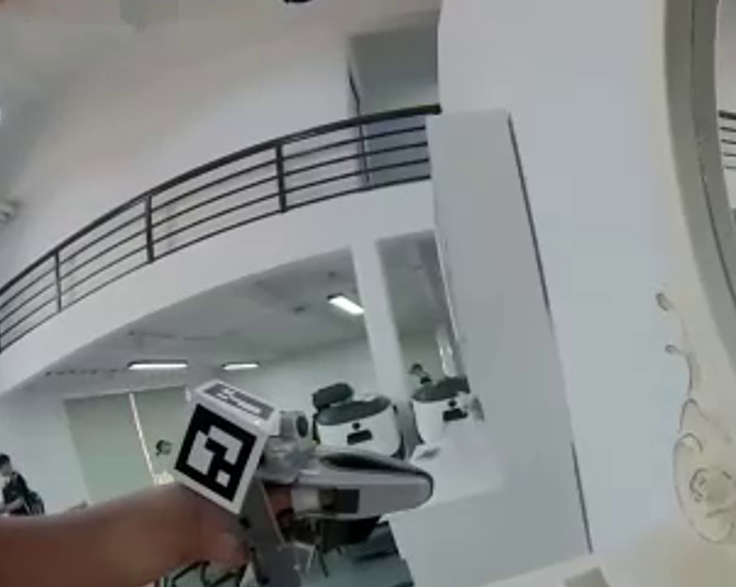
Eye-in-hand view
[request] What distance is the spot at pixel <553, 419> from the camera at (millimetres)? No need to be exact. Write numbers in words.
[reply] nine hundred forty-one millimetres
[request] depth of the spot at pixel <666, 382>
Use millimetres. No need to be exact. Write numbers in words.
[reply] three hundred forty millimetres
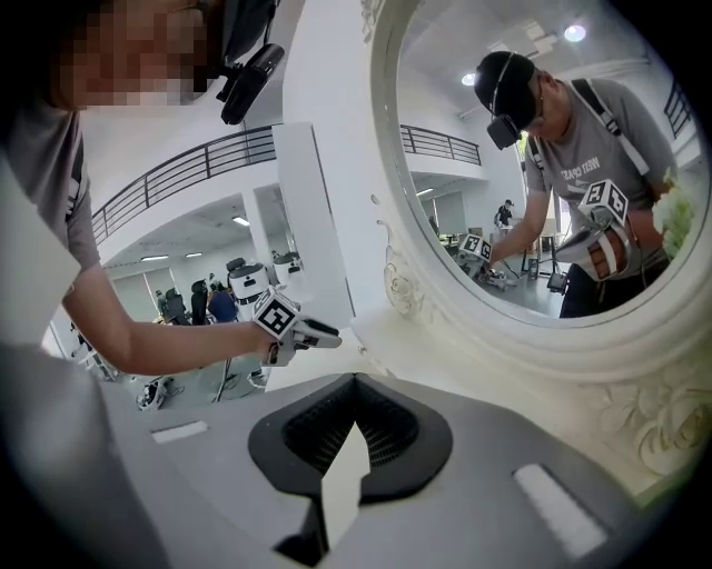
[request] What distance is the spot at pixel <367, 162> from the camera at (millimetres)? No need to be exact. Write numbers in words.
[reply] three hundred fifty-one millimetres
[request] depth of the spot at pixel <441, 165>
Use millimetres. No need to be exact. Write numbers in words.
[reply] three thousand four hundred fourteen millimetres
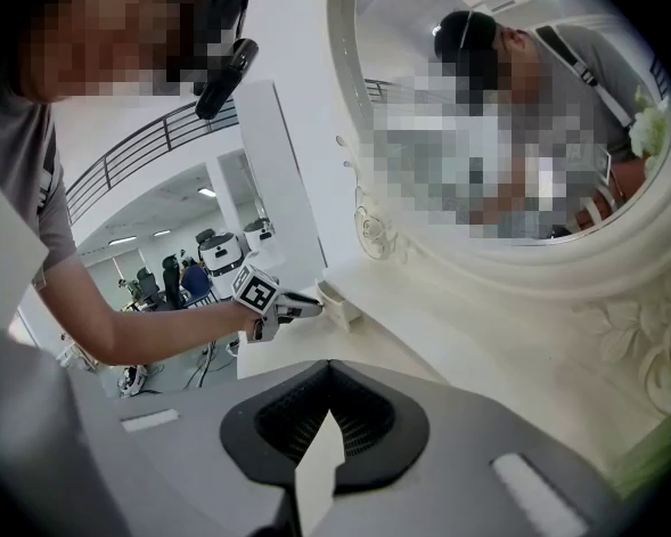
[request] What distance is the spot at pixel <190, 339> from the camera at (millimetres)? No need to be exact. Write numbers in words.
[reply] two hundred fifty-six millimetres
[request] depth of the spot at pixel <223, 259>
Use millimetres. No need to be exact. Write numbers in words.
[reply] two thousand ninety-six millimetres
